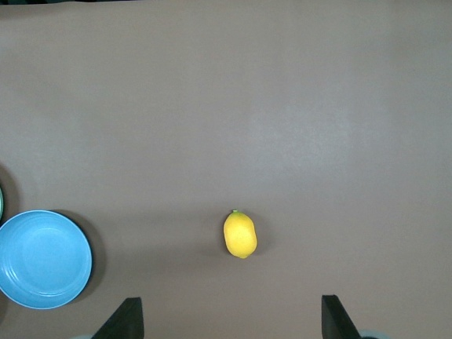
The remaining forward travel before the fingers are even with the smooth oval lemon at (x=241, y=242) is 15.2 in.
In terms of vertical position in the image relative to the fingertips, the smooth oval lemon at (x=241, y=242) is further up.
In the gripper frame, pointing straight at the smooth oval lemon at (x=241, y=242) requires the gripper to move down.
